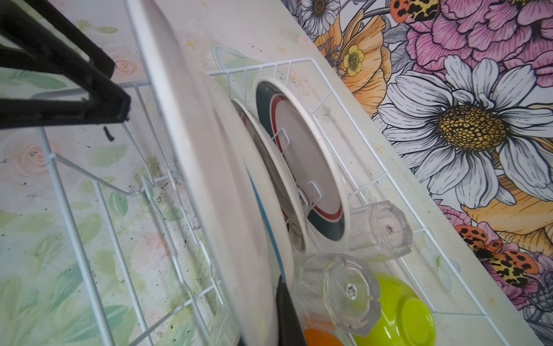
Input: Estimate depth: the surface at 496,312. No need to be exact.
Output: That's 0.40 m.
Input: Find the difference in distance from the camera, the surface at 319,92 versus the surface at 193,328. No need to be exact.
Output: It's 0.24 m deeper.
Input: Quick check: how far is the surface at 193,328 from the surface at 469,200? No need to be exact.
Output: roughly 0.59 m
Input: Which sits further from the lens, the surface at 414,318 or the surface at 469,200?
Output: The surface at 469,200 is the farther one.
Input: Which is closest to the camera between the surface at 419,202 and the surface at 73,262?
Output: The surface at 73,262.
Input: Quick check: how far is the surface at 419,202 from the surface at 73,262? No need to be exact.
Output: Estimated: 0.61 m.
